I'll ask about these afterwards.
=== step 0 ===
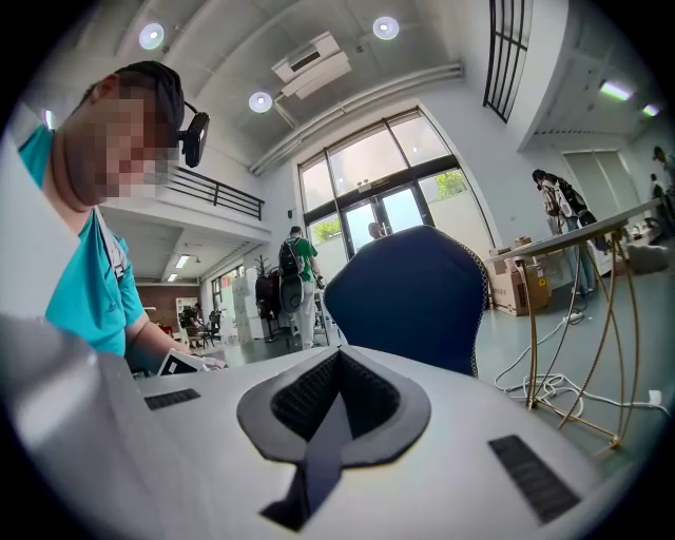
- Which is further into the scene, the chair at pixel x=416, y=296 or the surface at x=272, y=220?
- The surface at x=272, y=220
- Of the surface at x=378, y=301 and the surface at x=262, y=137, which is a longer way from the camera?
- The surface at x=262, y=137
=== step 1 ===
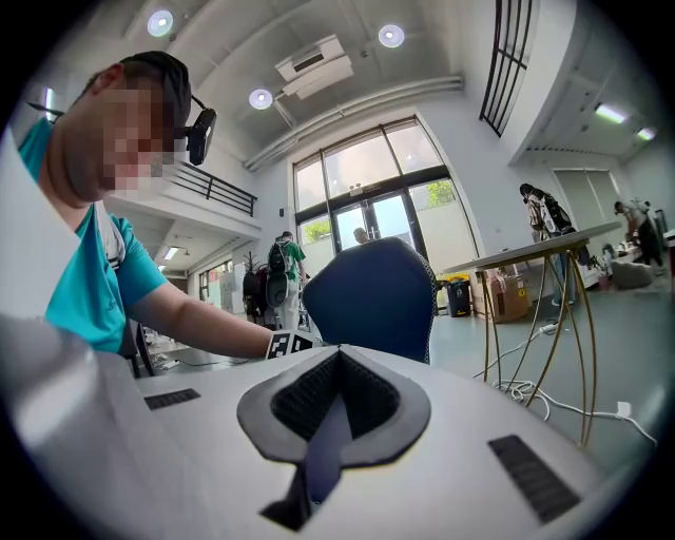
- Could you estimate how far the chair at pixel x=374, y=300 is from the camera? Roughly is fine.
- 0.5 m
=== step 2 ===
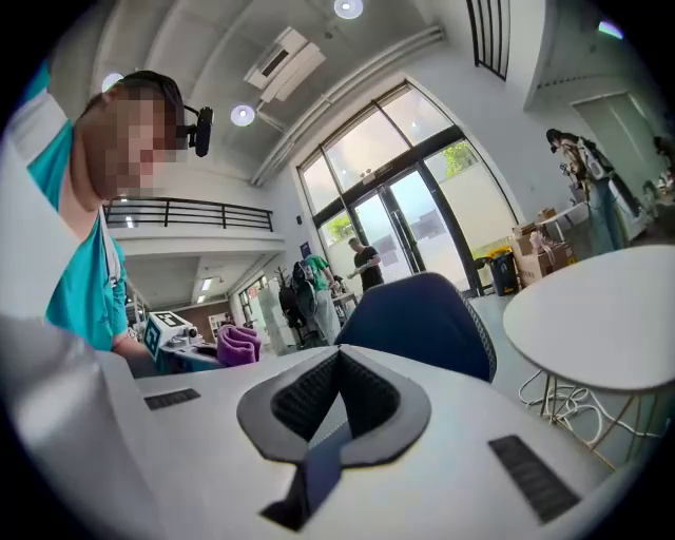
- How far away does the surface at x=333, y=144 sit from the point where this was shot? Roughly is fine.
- 3.4 m
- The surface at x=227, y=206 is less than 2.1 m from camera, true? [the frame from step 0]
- Nope
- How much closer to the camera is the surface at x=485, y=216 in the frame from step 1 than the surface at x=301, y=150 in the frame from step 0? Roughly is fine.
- 1.7 m
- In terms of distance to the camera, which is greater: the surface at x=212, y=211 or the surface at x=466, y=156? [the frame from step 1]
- The surface at x=212, y=211
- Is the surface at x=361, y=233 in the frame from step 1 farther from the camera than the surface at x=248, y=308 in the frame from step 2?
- Nope
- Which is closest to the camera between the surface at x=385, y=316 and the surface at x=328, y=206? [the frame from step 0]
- The surface at x=385, y=316
